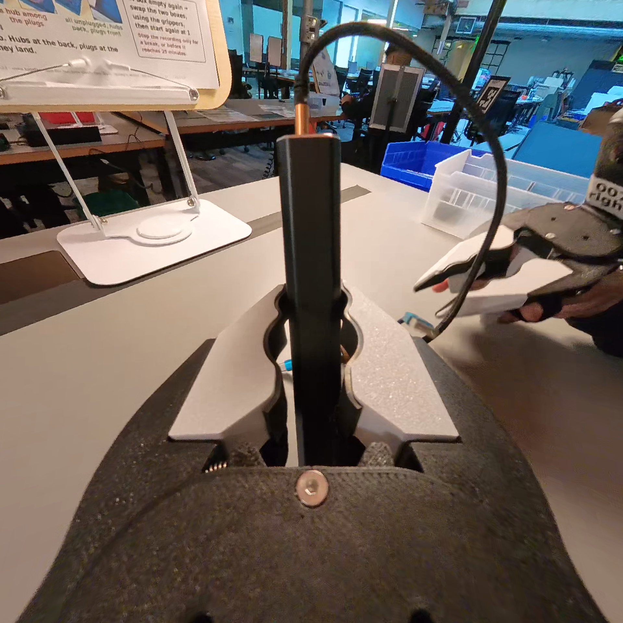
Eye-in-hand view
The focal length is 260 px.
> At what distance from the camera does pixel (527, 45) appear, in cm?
roughly 491.9 centimeters
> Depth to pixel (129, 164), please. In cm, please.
roughly 130.8 centimeters
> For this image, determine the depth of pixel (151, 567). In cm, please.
roughly 4.1 centimeters
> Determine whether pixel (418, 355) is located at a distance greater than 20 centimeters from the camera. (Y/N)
N
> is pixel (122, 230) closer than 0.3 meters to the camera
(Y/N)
N
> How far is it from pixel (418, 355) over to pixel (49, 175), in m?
roughly 1.693 meters
